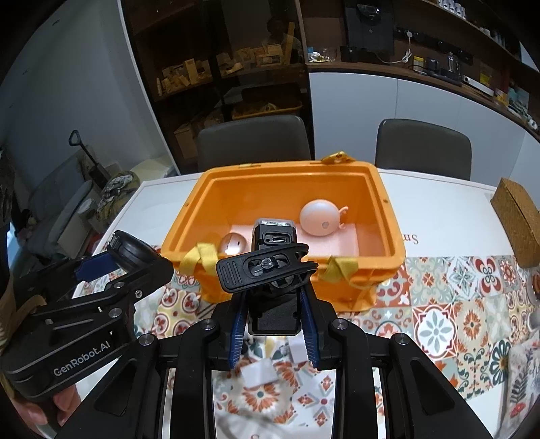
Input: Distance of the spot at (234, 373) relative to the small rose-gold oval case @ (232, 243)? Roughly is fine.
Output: 22 centimetres
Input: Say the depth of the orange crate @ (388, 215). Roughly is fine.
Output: 22 centimetres
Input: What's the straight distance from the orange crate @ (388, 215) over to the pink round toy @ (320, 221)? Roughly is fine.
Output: 14 centimetres
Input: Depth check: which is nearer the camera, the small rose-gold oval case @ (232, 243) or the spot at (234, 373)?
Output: The spot at (234, 373)
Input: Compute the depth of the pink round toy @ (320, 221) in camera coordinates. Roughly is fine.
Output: 35 centimetres
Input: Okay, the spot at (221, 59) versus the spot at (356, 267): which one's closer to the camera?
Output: The spot at (356, 267)
